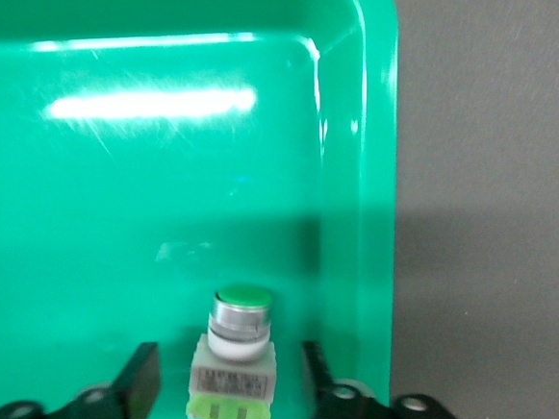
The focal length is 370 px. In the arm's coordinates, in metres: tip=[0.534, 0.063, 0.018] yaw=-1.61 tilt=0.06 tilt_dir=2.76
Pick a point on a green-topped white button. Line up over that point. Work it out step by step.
Green-topped white button: pixel (237, 336)
Going straight down, the gripper lands at: (230, 375)
Gap right in the image ≈ 0.003 m
Gap up in the image ≈ 0.020 m
Image right, in the arm's axes = (cos(yaw), sin(yaw)) = (cos(-1.61), sin(-1.61)) = (-0.039, -0.999)
Image up, in the arm's axes = (-sin(yaw), cos(yaw)) = (0.999, -0.039)
Move = gap right × image right + gap up × image up = 0.003 × (-0.039, -0.999) + 0.020 × (0.999, -0.039) = (0.020, -0.004) m
Target = tip + move = (0.534, 0.063) + (0.020, -0.004) = (0.554, 0.059) m
Length of the move = √(0.020² + (-0.004)²) = 0.02040 m
Lined up to begin with (within 0.02 m)? 0.02040 ≥ 0.02, so no
